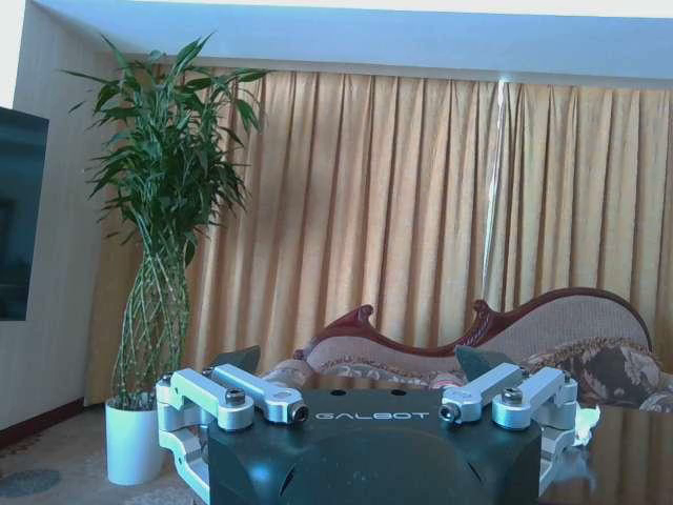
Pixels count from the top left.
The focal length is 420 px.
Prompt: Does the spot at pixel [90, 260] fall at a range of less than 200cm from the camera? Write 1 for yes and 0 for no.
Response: 0

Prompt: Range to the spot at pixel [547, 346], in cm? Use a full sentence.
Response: In camera coordinates, the spot at pixel [547, 346] has a depth of 191.8cm.

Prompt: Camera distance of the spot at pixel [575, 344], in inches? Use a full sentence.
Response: From where the picture was taken, the spot at pixel [575, 344] is about 69.3in away.

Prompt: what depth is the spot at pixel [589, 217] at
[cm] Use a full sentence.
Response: In this image, the depth of the spot at pixel [589, 217] is roughly 257.3cm.

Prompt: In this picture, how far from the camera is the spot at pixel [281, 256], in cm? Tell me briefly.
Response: The spot at pixel [281, 256] is at a depth of 268.7cm.

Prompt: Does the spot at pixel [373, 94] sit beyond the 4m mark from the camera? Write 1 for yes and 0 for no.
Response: 0

